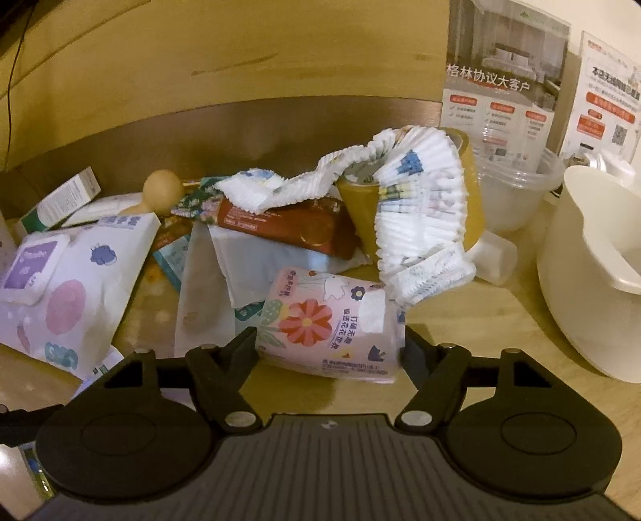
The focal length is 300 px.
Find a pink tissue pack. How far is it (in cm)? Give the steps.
Pixel: (325, 324)
Opposite edges: (261, 312), (404, 339)
Size in pixels = √((404 − 261)² + (339 − 312)²) = 146 px
True size ≈ 6.4 cm
Distance from the camera = focal length × true size / size in pixels = 300 × 6.4 / 146 = 13.2 cm
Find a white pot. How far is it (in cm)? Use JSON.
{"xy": [579, 301], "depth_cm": 12.2}
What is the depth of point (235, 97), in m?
0.224
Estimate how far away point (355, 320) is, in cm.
12.7
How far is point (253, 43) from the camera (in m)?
0.191
